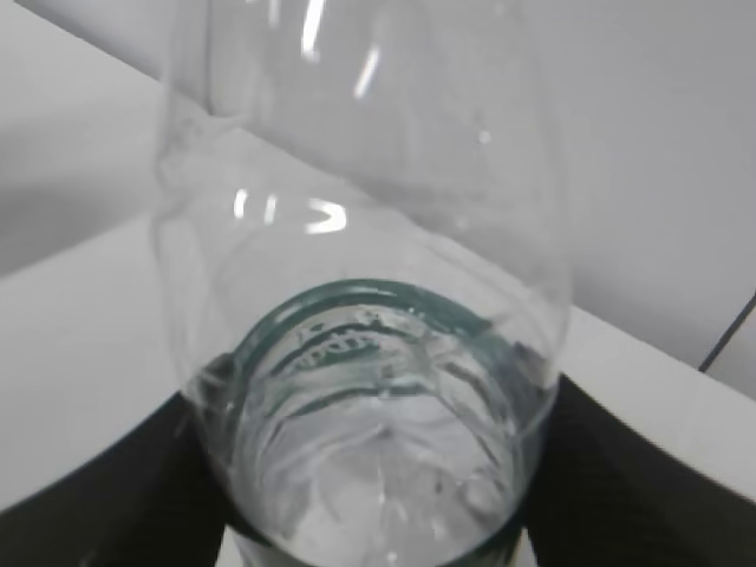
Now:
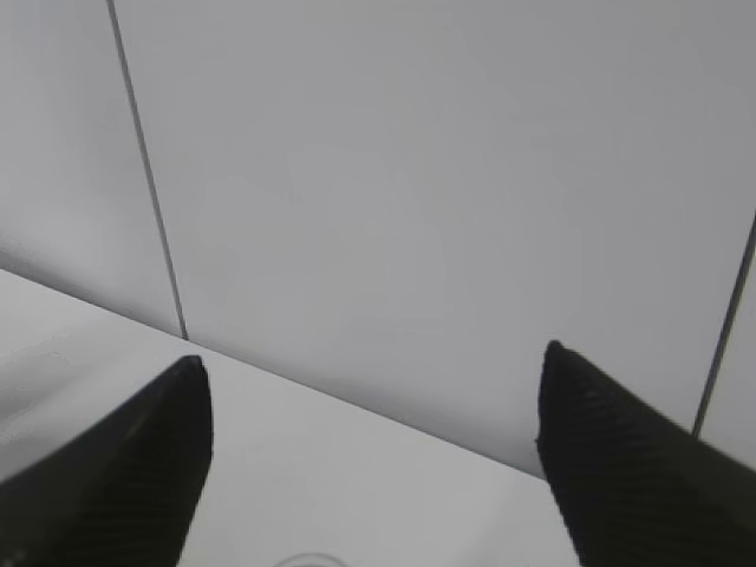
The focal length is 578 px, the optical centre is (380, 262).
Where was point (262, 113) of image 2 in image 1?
out of view
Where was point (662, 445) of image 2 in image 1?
on the gripper
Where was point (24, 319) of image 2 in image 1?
[28, 52]
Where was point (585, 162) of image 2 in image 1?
out of view
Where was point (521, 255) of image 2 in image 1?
[643, 38]
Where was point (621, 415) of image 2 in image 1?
on the gripper
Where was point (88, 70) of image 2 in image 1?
out of view
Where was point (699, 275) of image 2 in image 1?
out of view
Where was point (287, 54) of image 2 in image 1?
out of view
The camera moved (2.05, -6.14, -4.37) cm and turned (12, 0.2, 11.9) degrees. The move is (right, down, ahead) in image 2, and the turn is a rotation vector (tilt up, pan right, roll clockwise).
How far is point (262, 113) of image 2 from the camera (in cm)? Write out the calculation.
Match in image 1: out of view, so can't triangulate
Depth: about 36.3 cm
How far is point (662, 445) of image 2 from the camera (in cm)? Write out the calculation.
Match in image 1: it moves with the camera, so can't triangulate
Depth: about 8.2 cm
